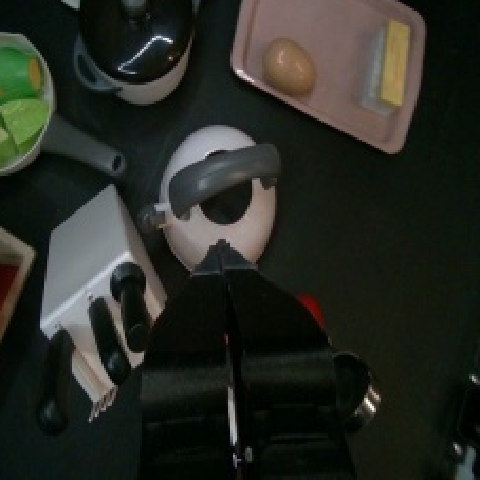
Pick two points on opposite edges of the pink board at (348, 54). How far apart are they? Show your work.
Physical size ≈ 23.3 cm
Edge pixels: (241, 1), (419, 90)
Apparent size = √((419 − 241)² + (90 − 1)²) = 199 px
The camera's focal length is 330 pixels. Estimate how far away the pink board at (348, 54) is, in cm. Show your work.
Depth = focal length × physical size ÷ apparent size = 330 × 23.3 ÷ 199 = 38.6 cm
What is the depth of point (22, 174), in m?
0.362
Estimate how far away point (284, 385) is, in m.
0.070
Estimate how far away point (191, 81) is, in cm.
38.8
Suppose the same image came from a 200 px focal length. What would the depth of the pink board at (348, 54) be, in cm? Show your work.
Depth = focal length × physical size ÷ apparent size = 200 × 23.3 ÷ 199 = 23.4 cm
